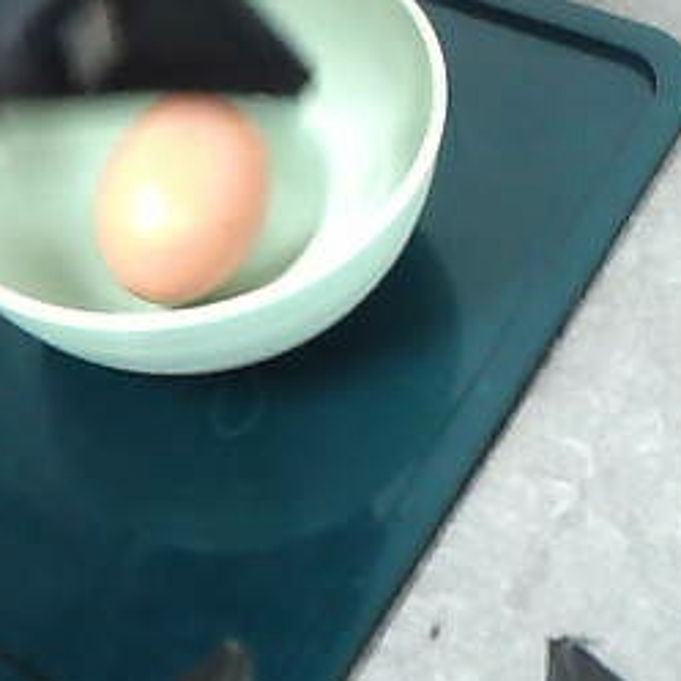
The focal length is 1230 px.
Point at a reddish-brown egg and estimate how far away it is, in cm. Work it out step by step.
Location: (181, 201)
Endpoints: (91, 202), (266, 202)
Size in pixels = 266 - 91 = 175 px
True size: about 4.4 cm
Distance from the camera = focal length * true size / size in pixels = 1230 * 4.4 / 175 = 30.9 cm
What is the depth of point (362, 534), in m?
0.30
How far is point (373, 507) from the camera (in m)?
0.30
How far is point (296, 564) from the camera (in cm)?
29.6
